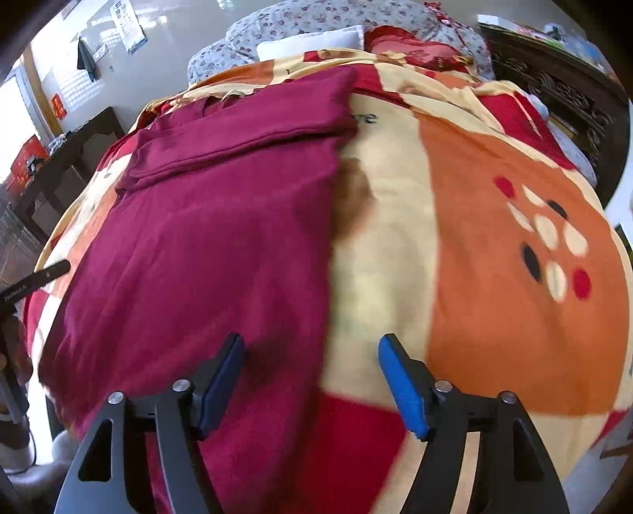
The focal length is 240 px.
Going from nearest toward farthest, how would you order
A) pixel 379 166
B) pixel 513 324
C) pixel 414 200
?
pixel 513 324 < pixel 414 200 < pixel 379 166

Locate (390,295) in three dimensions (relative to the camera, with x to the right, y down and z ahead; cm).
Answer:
(4.6, 1.4, 13.9)

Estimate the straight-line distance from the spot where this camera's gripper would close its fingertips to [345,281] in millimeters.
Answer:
41

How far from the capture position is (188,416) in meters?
0.06

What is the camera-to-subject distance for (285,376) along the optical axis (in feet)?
0.39

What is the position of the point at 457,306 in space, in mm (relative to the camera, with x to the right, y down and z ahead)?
(89, 21, 128)

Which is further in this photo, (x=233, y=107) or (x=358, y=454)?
(x=233, y=107)

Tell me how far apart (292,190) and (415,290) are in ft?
0.39

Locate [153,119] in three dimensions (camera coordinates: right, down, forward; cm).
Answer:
(-47.2, -45.7, 50.1)

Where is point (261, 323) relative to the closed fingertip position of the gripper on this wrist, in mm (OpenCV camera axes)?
(-31, -7, 8)

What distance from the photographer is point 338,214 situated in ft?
0.60

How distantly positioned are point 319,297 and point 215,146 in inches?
9.37

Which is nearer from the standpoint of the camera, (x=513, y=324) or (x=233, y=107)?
(x=513, y=324)

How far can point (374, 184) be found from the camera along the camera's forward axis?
0.19 meters

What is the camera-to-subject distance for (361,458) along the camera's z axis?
92 millimetres

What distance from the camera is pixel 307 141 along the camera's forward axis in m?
0.22

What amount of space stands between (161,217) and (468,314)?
0.29m

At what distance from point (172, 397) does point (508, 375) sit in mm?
165

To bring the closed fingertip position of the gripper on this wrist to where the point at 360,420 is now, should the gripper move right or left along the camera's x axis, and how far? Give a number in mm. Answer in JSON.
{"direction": "right", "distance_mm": 23}

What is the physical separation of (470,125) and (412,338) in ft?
0.96

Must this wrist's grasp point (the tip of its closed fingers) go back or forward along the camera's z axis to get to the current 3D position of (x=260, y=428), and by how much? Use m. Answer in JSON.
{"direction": "back", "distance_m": 0.027}

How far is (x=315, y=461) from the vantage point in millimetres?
94

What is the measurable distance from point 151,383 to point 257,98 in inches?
13.46

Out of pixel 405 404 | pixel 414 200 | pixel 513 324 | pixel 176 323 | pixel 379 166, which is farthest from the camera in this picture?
pixel 379 166

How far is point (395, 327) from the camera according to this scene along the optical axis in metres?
0.13

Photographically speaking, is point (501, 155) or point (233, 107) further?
point (233, 107)

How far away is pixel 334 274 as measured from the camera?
0.15 metres
